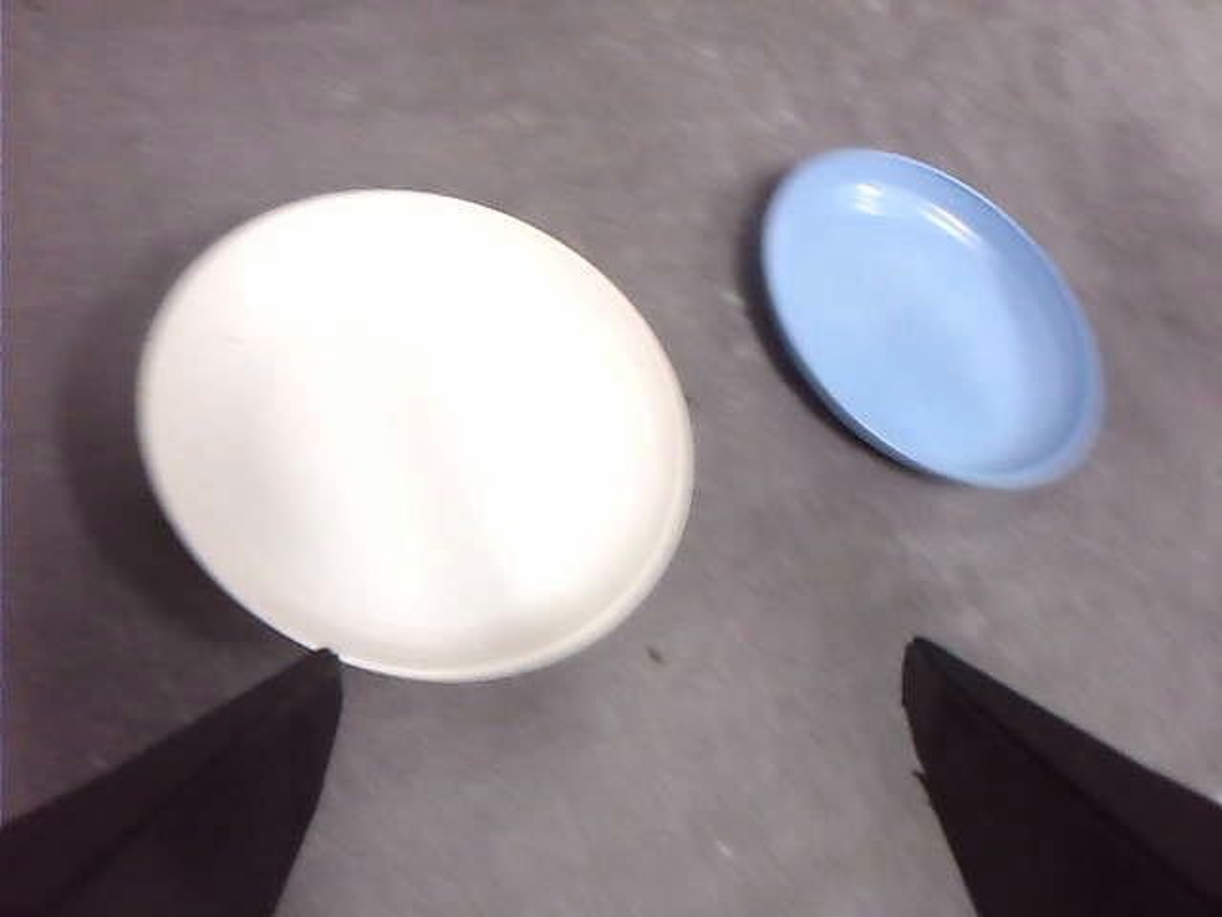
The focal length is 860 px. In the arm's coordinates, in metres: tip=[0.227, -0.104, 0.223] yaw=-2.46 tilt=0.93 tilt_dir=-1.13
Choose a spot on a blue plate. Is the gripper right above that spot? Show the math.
Blue plate: pixel (934, 316)
Where the gripper would land: (446, 847)
Gap right in the image ≈ 0.241 m
Gap up in the image ≈ 0.276 m
Image right, in the arm's axes = (cos(yaw), sin(yaw)) = (cos(-2.46), sin(-2.46)) = (-0.777, -0.630)
Image up, in the arm's axes = (-sin(yaw), cos(yaw)) = (0.630, -0.777)
Move = gap right × image right + gap up × image up = 0.241 × (-0.777, -0.630) + 0.276 × (0.630, -0.777) = (-0.013, -0.366) m
New position = tip + move = (0.227, -0.104) + (-0.013, -0.366) = (0.214, -0.470) m
Distance to move = √((-0.013)² + (-0.366)²) = 0.366 m
Lined up (within 0.02 m)? 0.366 ≥ 0.02, so no
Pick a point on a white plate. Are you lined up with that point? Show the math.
White plate: pixel (417, 432)
Where the gripper would land: (446, 847)
Gap right in the image ≈ -0.028 m
Gap up in the image ≈ 0.150 m
Image right, in the arm's axes = (cos(yaw), sin(yaw)) = (cos(-2.46), sin(-2.46)) = (-0.777, -0.630)
Image up, in the arm's axes = (-sin(yaw), cos(yaw)) = (0.630, -0.777)
Move = gap right × image right + gap up × image up = -0.028 × (-0.777, -0.630) + 0.150 × (0.630, -0.777) = (0.116, -0.099) m
New position = tip + move = (0.227, -0.104) + (0.116, -0.099) = (0.343, -0.203) m
Distance to move = √(0.116² + (-0.099)²) = 0.153 m
Lined up (within 0.02 m)? 0.153 ≥ 0.02, so no
